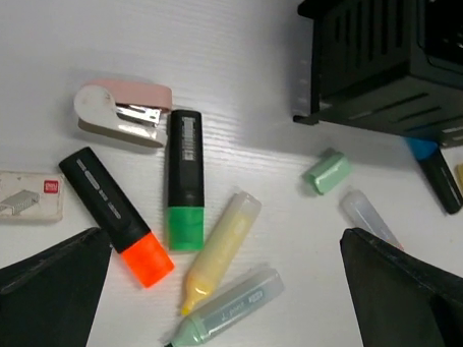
Would the horizontal pixel coordinate of the centre be larger than that of the small box at (0, 195)?
=> Yes
Would the small box at (0, 195) have to move rightward in the picture to reach its centre?
=> Yes
After a horizontal flip of this photo, the gripper would be on which side of the orange cap at (146, 257): right or left?
=> Left
